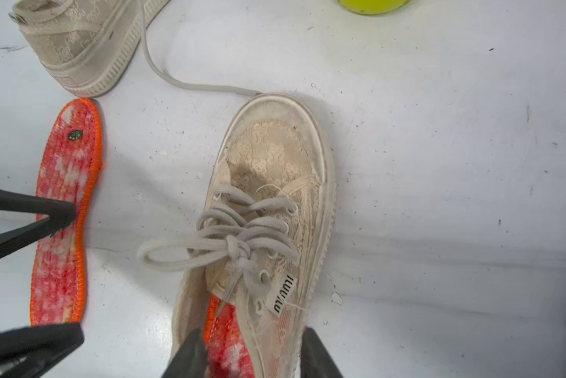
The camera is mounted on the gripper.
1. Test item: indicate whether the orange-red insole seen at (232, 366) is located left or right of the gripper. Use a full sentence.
The side of the gripper that the orange-red insole seen at (232, 366) is on is the left.
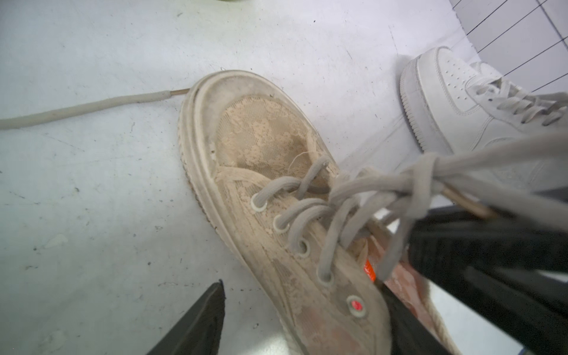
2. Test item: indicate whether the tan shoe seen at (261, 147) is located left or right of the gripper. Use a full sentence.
The side of the gripper that the tan shoe seen at (261, 147) is on is the left.
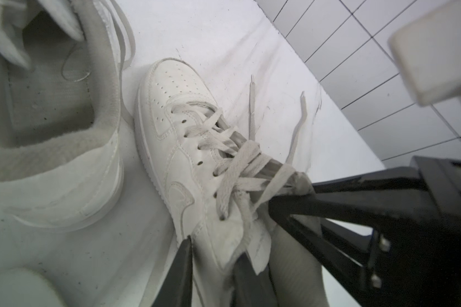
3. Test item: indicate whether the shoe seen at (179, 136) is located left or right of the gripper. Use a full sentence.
The side of the gripper that the shoe seen at (179, 136) is on is the left.
